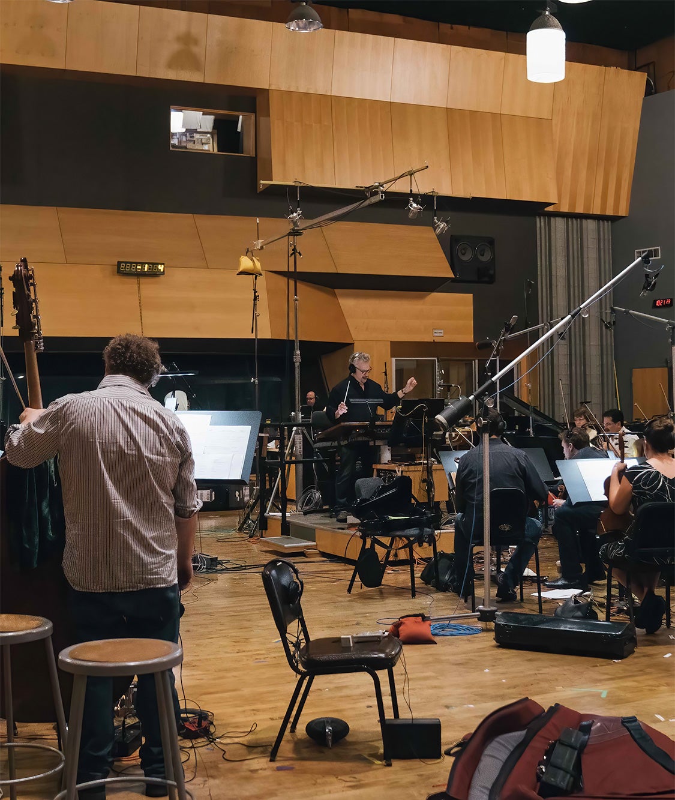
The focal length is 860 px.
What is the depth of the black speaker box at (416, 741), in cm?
321.7
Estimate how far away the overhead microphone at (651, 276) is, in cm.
621.9
